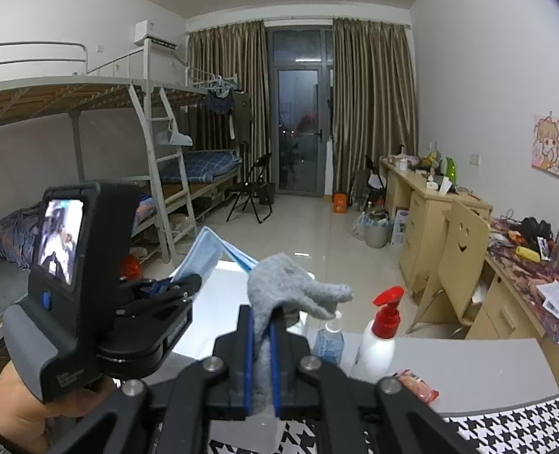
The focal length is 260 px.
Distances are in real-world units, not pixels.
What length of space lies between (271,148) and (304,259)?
6.984ft

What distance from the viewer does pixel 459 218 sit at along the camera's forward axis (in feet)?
3.13

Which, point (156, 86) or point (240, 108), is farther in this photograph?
point (240, 108)

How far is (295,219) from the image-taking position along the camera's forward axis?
306.8cm

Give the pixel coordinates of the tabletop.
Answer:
[472, 361]

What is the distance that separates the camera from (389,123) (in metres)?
3.15

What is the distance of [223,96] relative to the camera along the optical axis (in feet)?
8.36

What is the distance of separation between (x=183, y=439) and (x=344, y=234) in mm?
2717

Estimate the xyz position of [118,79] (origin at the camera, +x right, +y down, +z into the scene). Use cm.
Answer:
(-100.4, -98.5, 125.2)

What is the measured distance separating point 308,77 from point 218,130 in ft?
5.07

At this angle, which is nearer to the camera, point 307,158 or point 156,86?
point 156,86

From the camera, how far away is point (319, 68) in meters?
3.23

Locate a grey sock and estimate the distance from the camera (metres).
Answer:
[285, 284], 0.133 metres

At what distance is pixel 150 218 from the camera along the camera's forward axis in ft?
5.86

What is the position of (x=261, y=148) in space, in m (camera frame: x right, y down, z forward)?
(-0.246, -1.132, 3.620)

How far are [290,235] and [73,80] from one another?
2287 millimetres

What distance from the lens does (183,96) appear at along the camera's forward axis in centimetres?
245.0

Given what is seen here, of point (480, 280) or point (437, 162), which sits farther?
point (437, 162)

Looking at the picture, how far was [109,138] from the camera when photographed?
2266 millimetres
